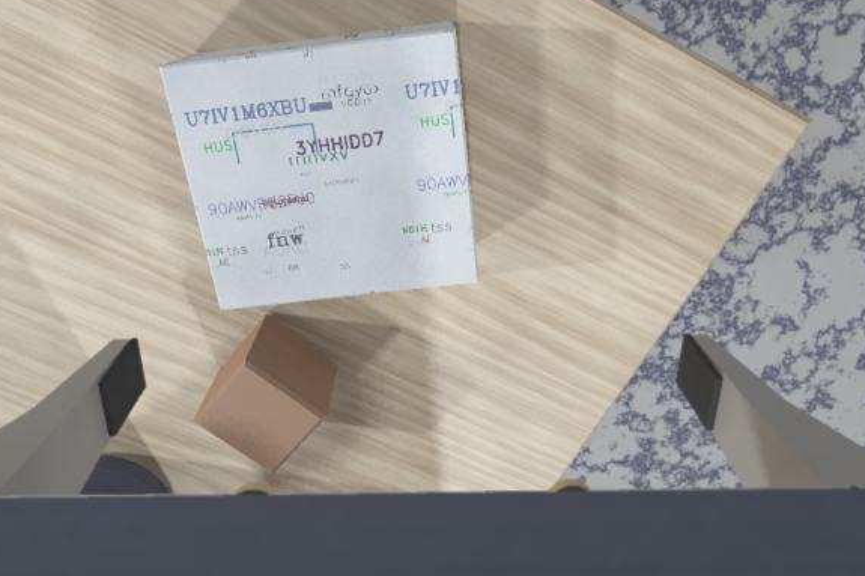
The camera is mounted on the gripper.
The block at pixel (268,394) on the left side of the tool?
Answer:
Yes.
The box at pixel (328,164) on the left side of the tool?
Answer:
Yes.
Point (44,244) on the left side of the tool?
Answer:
Yes.
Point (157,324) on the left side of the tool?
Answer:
Yes.
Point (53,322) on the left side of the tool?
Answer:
Yes.
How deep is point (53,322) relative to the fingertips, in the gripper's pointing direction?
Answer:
13.8 cm.
